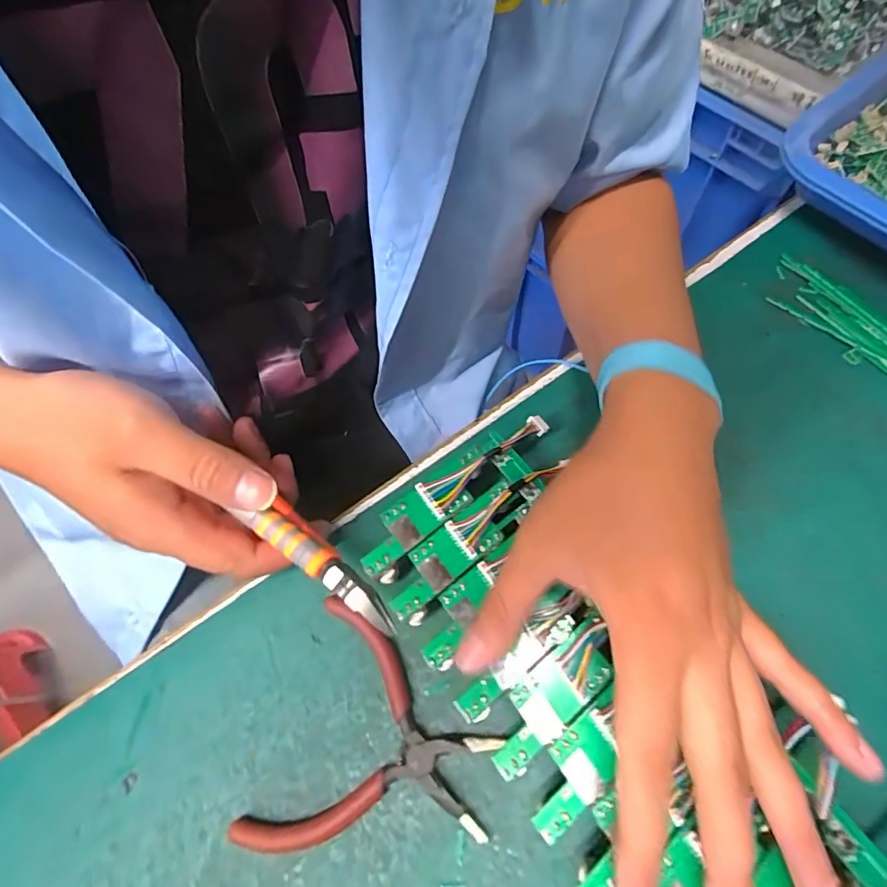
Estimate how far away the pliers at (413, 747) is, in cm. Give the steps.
Edges: (227, 831), (488, 833)
Real span across the line of sight ≈ 12.4 cm
Apparent span = √((488 - 227)² + (833 - 831)²) = 261 px
Focal length ≈ 500 px
Distance = focal length · real span / apparent span = 500 · 12.4 / 261 = 23.8 cm
